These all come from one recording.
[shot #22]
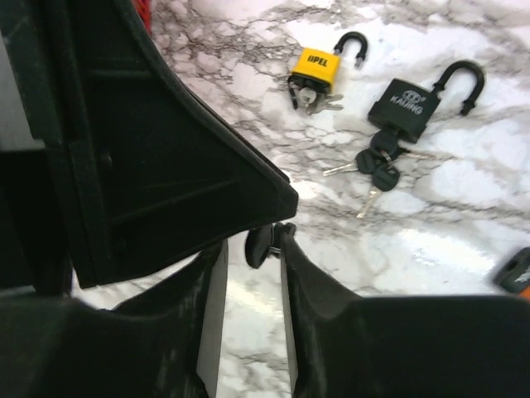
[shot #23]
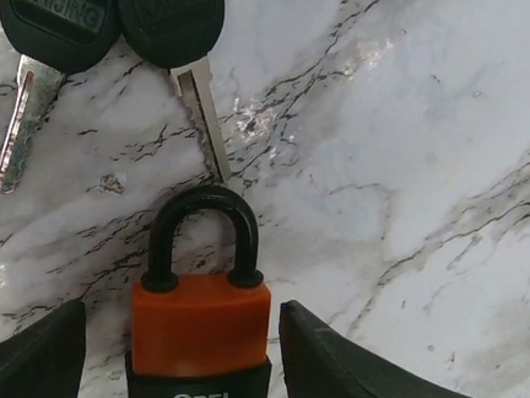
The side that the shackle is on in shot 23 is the left.
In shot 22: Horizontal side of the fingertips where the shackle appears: right
